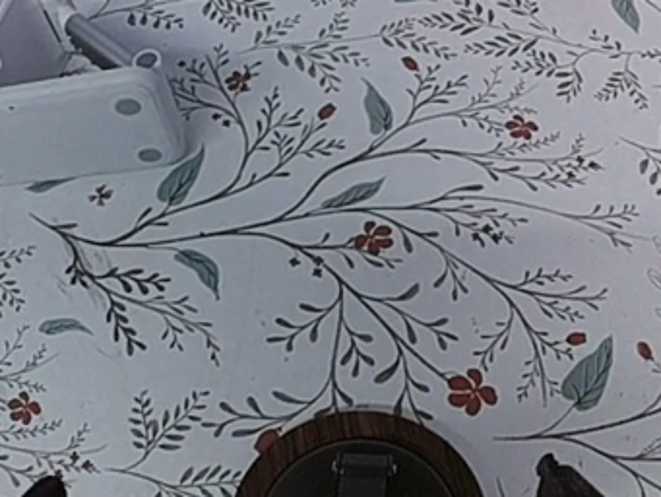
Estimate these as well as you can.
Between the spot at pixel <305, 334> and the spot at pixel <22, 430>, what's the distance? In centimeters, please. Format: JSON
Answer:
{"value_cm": 12.3}
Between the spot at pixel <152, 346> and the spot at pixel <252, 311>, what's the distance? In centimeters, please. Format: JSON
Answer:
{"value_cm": 4.3}
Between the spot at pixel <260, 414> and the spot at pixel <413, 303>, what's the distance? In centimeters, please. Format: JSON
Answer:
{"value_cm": 7.5}
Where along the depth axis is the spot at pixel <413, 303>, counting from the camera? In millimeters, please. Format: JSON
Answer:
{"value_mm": 265}
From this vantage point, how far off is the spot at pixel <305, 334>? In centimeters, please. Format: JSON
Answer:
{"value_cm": 26.1}
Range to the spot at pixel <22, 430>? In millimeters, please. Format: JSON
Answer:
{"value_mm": 245}
